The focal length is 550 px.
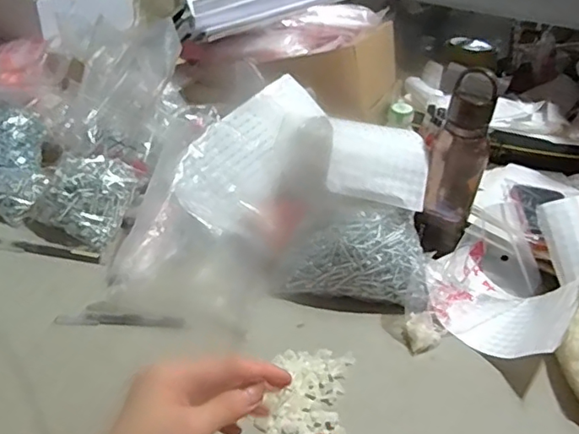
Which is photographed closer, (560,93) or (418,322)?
(418,322)

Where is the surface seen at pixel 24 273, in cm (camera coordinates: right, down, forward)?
(-29.9, 6.6, 63.4)

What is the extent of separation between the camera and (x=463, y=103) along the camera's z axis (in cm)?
61.4

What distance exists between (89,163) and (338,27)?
409mm

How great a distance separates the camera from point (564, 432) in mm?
510

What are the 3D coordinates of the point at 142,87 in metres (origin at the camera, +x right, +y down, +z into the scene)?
(-0.192, -0.168, 0.746)

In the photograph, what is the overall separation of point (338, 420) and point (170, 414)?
0.183 m

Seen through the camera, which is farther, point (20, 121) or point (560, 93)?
point (560, 93)

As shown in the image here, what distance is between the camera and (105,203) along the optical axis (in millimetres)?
689

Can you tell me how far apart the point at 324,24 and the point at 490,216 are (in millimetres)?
390

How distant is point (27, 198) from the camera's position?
0.720 meters

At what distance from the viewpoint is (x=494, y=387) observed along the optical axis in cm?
55.5

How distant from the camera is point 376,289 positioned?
62.1cm

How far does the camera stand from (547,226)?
659mm

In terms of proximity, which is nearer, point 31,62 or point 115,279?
point 115,279

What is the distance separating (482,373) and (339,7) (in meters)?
0.579

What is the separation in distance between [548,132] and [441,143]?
0.345 m

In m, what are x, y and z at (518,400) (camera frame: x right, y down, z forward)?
(0.235, 0.189, 0.543)

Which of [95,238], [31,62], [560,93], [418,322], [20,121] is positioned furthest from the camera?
[560,93]

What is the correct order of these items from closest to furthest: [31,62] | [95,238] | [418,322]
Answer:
[418,322] < [95,238] < [31,62]

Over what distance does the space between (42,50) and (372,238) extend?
0.611 metres

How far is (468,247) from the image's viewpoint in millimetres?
629

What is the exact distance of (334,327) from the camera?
1.980 feet
